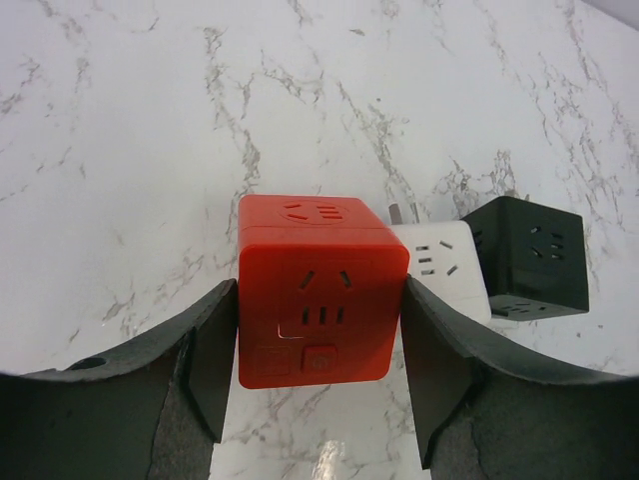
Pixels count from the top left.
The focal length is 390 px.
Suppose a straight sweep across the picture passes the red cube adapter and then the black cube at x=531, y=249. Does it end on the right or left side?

right

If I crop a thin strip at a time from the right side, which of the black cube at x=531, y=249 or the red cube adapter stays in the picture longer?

the red cube adapter

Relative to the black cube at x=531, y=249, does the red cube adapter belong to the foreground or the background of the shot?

the foreground

